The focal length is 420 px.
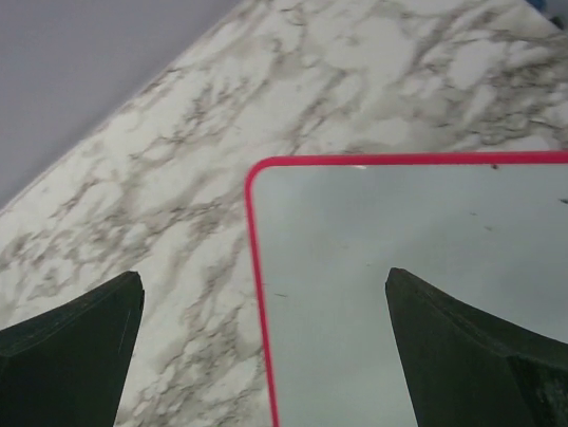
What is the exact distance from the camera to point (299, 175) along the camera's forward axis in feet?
0.86

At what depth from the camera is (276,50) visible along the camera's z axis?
1.684 ft

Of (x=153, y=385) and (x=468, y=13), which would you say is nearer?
(x=468, y=13)

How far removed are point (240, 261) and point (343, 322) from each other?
19.9 centimetres

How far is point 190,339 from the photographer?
1.499 ft

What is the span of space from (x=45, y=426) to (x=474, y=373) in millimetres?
93

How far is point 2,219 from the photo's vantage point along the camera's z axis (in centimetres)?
65.5

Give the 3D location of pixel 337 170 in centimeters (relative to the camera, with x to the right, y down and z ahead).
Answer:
(3.2, -2.6, 25.1)

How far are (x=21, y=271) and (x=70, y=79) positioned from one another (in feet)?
0.95

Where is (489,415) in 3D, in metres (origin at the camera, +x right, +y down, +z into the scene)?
(0.040, 0.039, 0.079)

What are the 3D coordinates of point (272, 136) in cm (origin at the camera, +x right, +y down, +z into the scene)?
(-1.3, -8.8, 48.2)

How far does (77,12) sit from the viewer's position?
47.9cm

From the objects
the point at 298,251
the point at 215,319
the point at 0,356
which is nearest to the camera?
the point at 0,356

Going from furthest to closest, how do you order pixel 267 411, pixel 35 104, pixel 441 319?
pixel 35 104 > pixel 267 411 > pixel 441 319

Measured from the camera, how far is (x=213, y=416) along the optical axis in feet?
1.38

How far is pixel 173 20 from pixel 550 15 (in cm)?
43.7

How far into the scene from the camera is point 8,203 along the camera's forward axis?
65.6cm

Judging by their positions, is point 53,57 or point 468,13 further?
point 53,57

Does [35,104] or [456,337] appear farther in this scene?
[35,104]

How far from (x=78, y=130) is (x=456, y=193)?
566 millimetres

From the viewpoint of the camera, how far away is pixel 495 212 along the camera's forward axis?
22.2 centimetres

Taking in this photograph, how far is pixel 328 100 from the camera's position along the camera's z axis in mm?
464

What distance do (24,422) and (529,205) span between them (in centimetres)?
22.8
